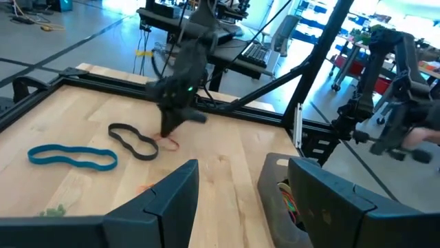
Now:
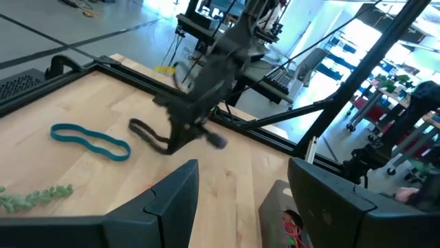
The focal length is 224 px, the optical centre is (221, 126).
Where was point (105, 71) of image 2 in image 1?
[74, 83]
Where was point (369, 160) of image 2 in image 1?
[355, 114]
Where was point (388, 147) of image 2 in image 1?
[369, 97]
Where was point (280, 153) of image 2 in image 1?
[269, 127]
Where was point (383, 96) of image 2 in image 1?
[361, 50]
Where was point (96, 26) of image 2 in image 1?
[59, 39]
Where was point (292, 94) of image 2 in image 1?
[270, 66]
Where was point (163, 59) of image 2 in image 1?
[135, 59]
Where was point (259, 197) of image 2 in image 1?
[255, 173]
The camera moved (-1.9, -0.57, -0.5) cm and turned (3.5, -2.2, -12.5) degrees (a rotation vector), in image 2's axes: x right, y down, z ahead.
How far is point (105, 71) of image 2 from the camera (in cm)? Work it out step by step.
Same point in image 1: (74, 83)
Lens distortion: small
Without the rotation = (74, 83) rotated by (-3.5, 2.2, 12.5) degrees = (99, 69)
Disparity in x = 99 - 105 = -6 px, too small to triangulate
Depth by eye: about 68.5 cm
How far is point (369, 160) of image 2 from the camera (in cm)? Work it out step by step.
Same point in image 1: (355, 114)
Lens distortion: small
Without the rotation = (355, 114) rotated by (-3.5, 2.2, 12.5) degrees = (365, 158)
Disparity in x = 365 - 369 = -4 px, too small to triangulate
Depth by eye: about 78.3 cm
